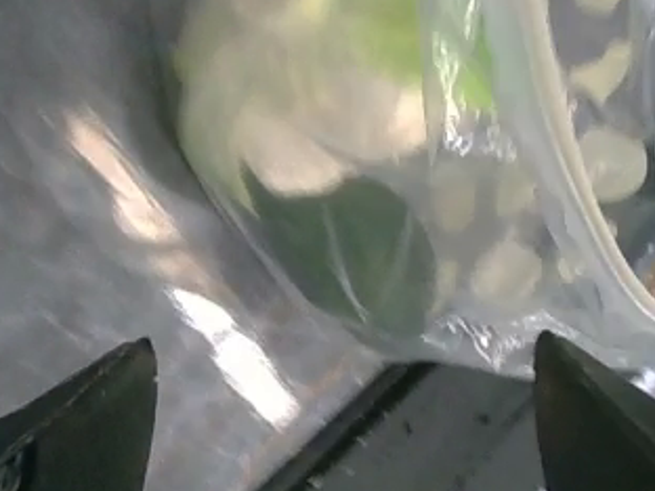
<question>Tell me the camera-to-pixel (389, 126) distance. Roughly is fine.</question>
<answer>The camera is 27cm from pixel (389, 126).</answer>
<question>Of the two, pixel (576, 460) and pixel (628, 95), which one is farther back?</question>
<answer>I'd go with pixel (628, 95).</answer>
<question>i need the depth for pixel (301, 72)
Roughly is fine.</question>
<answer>It's 29cm away.</answer>
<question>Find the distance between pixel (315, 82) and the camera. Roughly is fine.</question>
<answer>Pixel (315, 82) sits about 28cm away.</answer>
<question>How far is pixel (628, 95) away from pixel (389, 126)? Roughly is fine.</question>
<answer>My estimate is 8cm.</answer>
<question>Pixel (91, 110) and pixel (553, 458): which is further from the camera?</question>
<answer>Pixel (91, 110) is further away.</answer>
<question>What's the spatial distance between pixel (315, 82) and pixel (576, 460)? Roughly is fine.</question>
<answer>Straight line: 19cm.</answer>
